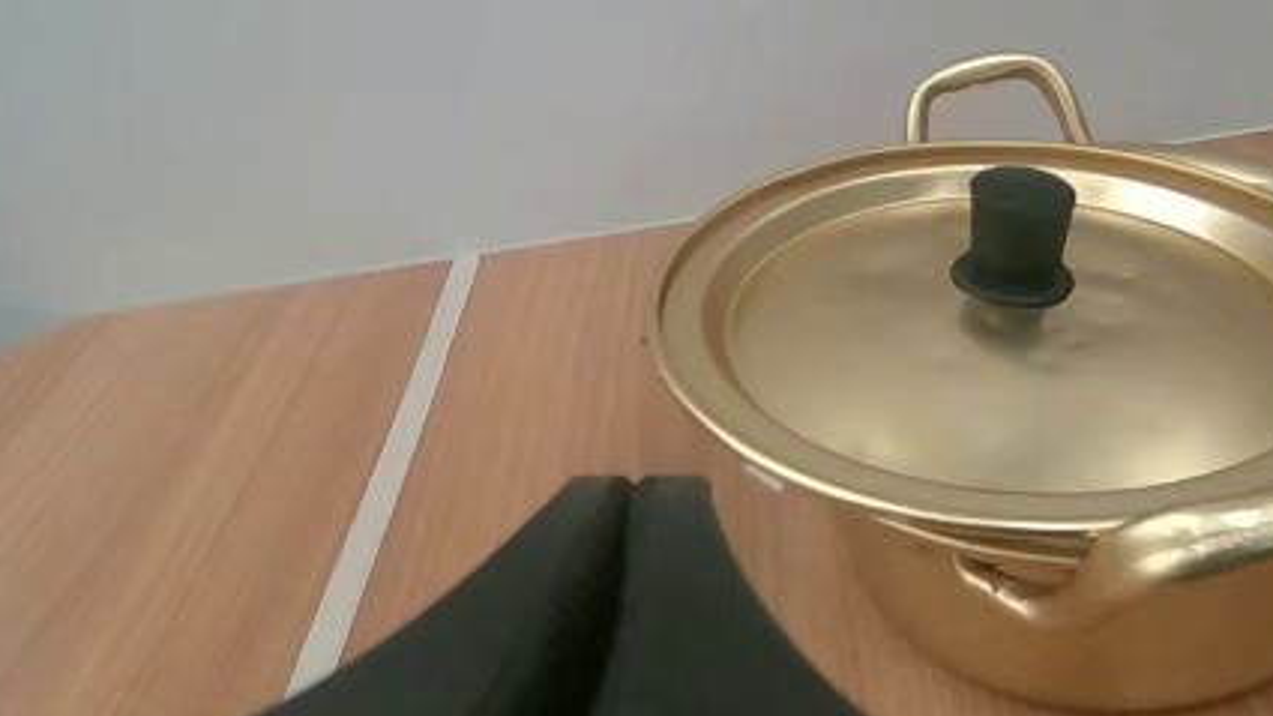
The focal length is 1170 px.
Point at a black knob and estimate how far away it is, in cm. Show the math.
Location: (1022, 205)
Opposite edges: (1013, 169), (1013, 307)
Apparent span = 307 - 169 = 138 px
Actual span ≈ 3.1 cm
Depth = focal length · actual span / apparent span = 1170 · 3.1 / 138 = 26.3 cm
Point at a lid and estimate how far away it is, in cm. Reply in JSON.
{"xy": [962, 334], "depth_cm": 26.3}
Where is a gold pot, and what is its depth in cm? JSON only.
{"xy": [1115, 402], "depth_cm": 23.5}
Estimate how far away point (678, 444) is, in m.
0.366
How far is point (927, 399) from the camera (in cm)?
24.7
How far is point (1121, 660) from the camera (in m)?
0.233
